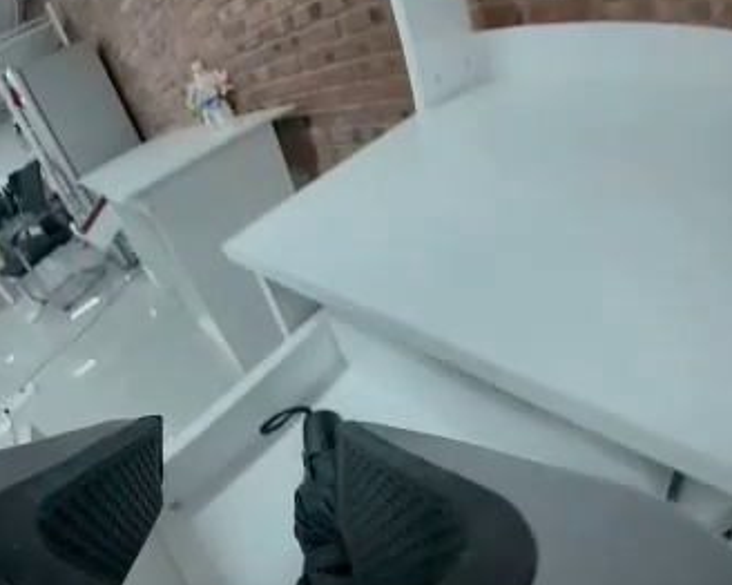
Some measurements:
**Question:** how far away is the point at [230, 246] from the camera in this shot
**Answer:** 28.9 cm

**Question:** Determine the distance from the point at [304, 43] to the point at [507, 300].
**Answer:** 96.5 cm

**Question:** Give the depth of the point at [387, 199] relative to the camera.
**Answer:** 30.7 cm

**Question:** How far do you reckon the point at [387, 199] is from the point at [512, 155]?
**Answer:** 14.1 cm

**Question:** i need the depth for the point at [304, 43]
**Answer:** 81.5 cm

